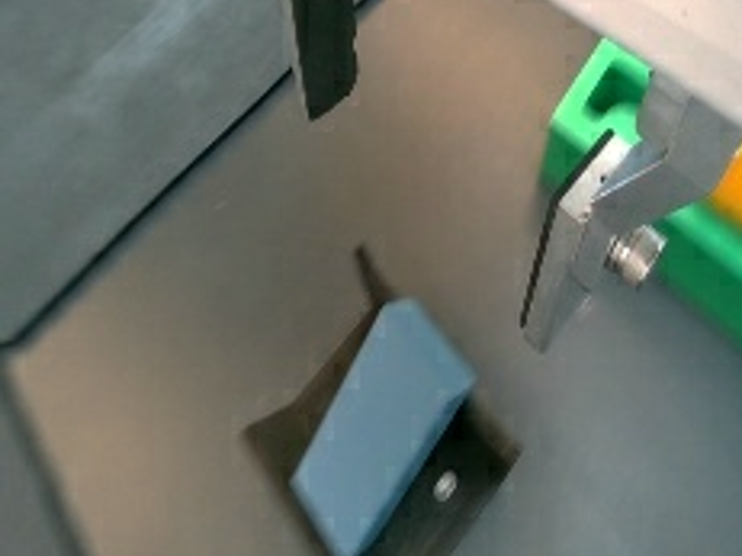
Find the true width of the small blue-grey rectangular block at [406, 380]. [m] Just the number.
0.054
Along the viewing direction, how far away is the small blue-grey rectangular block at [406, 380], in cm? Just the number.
24.6
